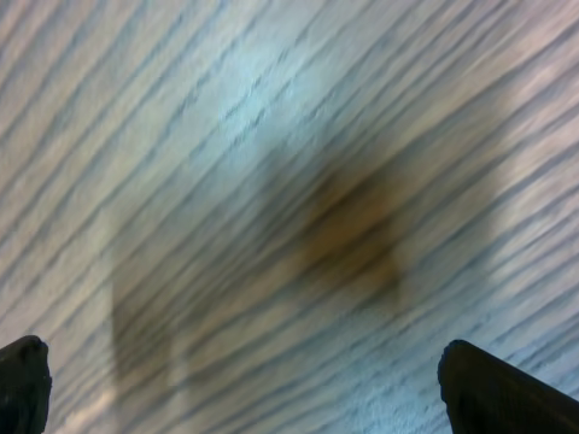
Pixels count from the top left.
Q1. Distance from point <549, 262> to point <478, 29>, in centimetres?
A1. About 6.7 cm

Q2. Distance from point <152, 136> to point <421, 234>, in centimetres?
A2. About 8.5 cm

Q3. Distance from point <111, 261> to point <162, 400>, in centimetres?
A3. About 5.1 cm

Q4. Depth reading at point <97, 217>, in centimetres?
A4. About 12.2 cm

Q5. what is distance of point <162, 400> to the camera
Report lengths in centimetres.
A5. About 13.0 cm

Q6. What distance separates point <152, 136> from the camera, in centimetres?
A6. About 11.7 cm

Q7. Is point <478, 29> more than 6.6 cm from where the picture was taken? True or false?
A7. True

